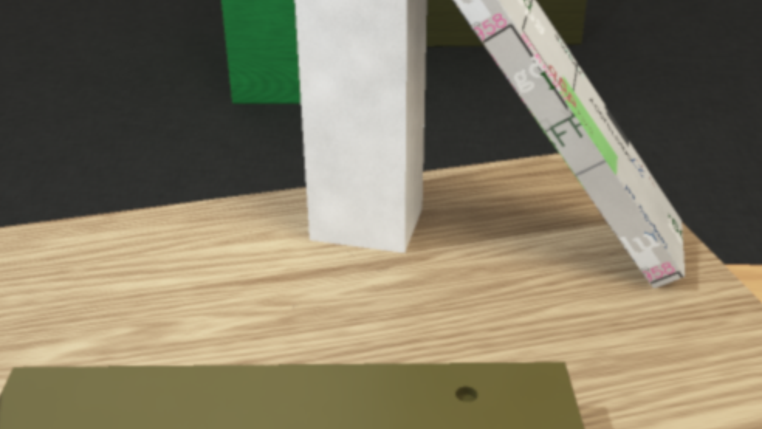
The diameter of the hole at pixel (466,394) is 8 millimeters.
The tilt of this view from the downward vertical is 58°.
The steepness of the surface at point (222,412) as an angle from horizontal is 0°.
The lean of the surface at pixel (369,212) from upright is 0°.
